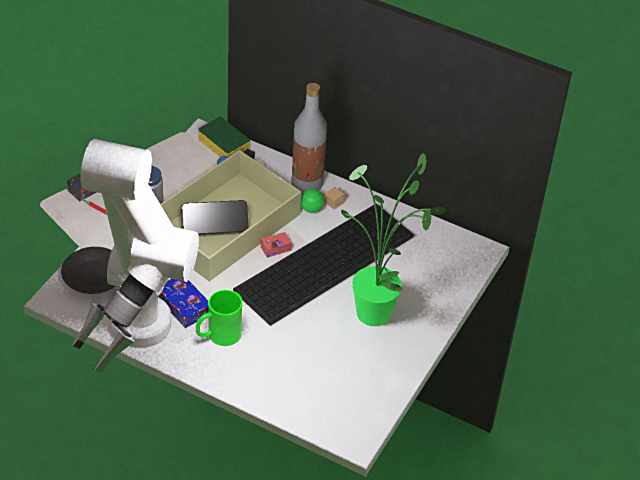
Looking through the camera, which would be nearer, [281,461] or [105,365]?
[105,365]

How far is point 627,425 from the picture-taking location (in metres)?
4.31

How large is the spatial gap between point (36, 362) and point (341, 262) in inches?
51.42

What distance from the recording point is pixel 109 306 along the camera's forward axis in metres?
2.88

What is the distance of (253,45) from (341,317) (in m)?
0.80

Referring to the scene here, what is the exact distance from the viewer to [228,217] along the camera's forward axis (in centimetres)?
345.8

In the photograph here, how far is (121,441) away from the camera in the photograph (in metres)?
4.18

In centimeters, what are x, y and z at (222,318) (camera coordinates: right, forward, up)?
(-20.6, 319.5, -16.6)

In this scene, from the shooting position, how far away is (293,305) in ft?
10.93

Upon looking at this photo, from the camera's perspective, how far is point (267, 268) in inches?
134.02

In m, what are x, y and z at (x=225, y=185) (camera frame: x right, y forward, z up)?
(-0.225, 3.597, 0.130)

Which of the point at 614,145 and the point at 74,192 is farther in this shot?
the point at 614,145

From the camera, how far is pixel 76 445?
13.652 ft

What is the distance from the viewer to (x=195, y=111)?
5.14 metres

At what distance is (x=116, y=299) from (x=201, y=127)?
903 millimetres

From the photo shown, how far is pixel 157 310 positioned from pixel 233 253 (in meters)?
0.25

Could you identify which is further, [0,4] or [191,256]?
[0,4]
